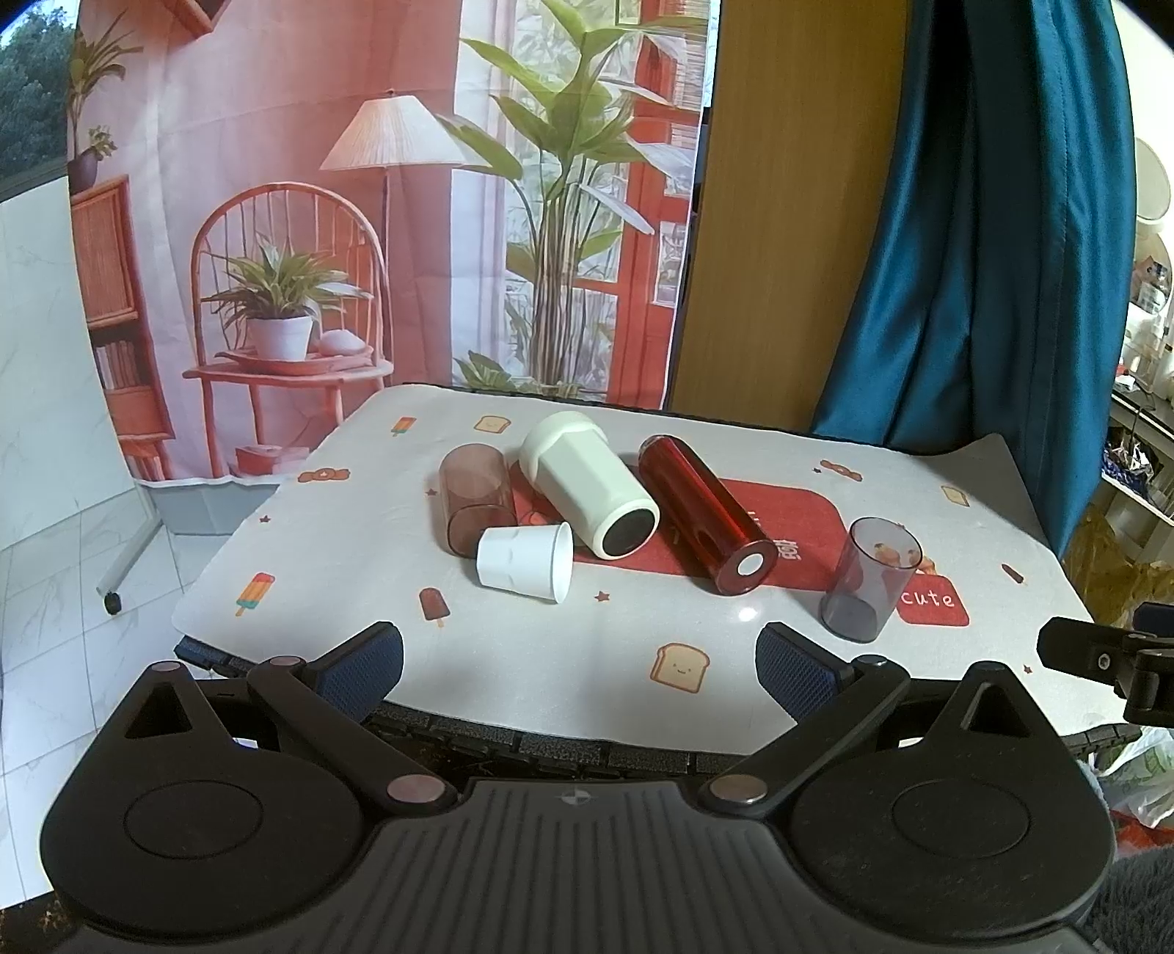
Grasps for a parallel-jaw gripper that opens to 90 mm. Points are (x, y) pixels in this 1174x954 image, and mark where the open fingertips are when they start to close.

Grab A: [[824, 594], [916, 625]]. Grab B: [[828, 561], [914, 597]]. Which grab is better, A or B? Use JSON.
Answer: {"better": "B", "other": "misses"}

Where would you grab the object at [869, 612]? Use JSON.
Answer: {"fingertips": [[828, 547], [915, 595]]}

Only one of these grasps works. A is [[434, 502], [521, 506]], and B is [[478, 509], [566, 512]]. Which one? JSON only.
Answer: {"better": "A", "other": "finger_hits_object"}

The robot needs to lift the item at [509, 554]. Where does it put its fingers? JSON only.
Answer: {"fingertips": [[436, 539], [526, 514]]}

